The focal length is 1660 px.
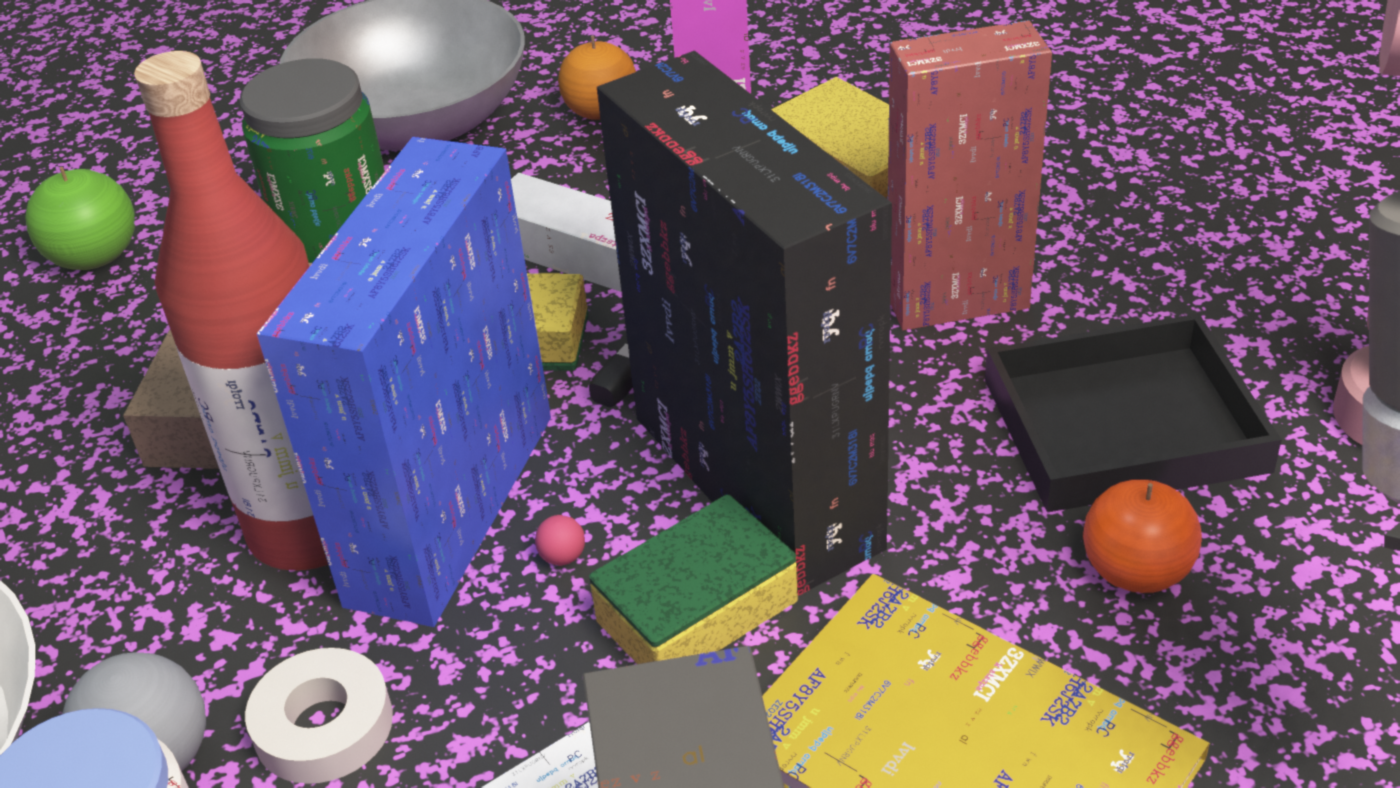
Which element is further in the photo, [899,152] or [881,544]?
[899,152]

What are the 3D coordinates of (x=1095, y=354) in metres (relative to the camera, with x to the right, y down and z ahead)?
(0.242, -0.024, 1.013)

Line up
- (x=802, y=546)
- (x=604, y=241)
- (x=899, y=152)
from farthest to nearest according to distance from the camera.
1. (x=604, y=241)
2. (x=899, y=152)
3. (x=802, y=546)

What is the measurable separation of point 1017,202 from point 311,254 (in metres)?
0.45

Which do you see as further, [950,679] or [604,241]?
[604,241]

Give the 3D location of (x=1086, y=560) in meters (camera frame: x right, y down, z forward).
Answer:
(0.211, 0.091, 0.903)

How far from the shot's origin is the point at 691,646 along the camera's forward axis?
2.796 ft

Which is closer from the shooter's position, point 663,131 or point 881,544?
point 663,131

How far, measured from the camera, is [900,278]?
1038mm

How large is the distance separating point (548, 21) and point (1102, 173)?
491 millimetres

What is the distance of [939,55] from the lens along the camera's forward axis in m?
0.95

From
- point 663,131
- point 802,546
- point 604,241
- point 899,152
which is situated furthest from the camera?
point 604,241

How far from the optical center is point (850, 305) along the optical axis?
78.7 centimetres

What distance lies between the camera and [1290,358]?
3.329 feet

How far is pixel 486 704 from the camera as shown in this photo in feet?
2.81

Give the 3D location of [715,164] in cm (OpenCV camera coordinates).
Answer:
(0.7, -11.0, 79.4)

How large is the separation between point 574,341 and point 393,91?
378 millimetres

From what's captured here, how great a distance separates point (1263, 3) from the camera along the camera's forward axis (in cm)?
133.7

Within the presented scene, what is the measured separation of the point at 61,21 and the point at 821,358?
0.95m

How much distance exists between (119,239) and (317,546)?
13.62 inches

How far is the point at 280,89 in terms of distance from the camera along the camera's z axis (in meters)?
1.04

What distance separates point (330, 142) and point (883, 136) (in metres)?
0.38

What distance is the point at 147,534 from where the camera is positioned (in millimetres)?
964
